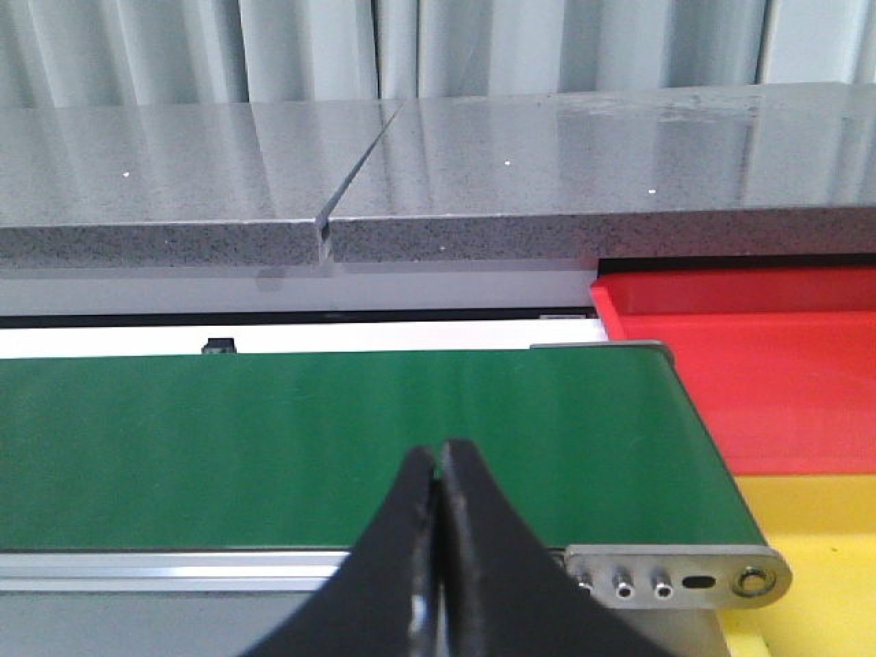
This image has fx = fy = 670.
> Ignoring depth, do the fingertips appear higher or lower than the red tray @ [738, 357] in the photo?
Lower.
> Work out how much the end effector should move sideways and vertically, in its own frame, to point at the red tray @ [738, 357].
Right: 0.216 metres; down: 0.133 metres.
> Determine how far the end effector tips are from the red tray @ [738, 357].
Approximately 0.437 metres.
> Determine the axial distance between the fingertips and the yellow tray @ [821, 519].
Approximately 0.182 metres.
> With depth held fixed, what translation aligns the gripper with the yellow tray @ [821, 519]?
Right: 0.187 metres; down: 0.142 metres.
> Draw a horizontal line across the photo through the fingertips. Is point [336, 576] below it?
Yes.
